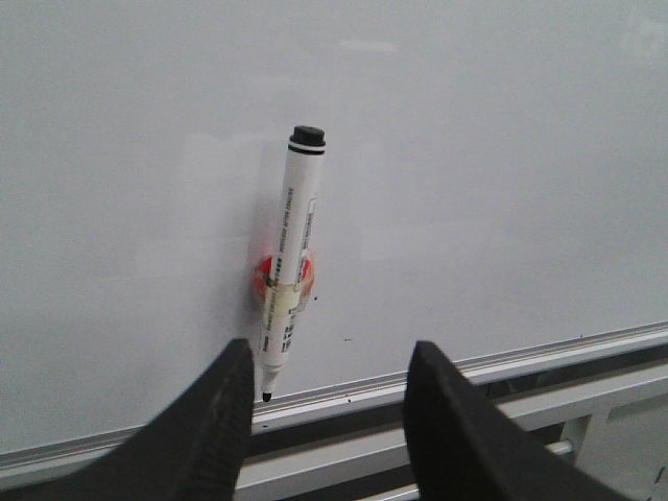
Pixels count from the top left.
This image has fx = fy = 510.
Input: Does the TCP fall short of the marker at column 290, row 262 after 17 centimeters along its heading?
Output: nope
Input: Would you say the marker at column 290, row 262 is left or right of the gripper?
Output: My answer: left.
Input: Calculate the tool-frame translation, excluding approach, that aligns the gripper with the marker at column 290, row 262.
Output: Move 1.7 centimeters left and 2.1 centimeters down.
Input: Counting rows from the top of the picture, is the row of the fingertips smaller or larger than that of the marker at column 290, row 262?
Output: The row number is larger for the fingertips.
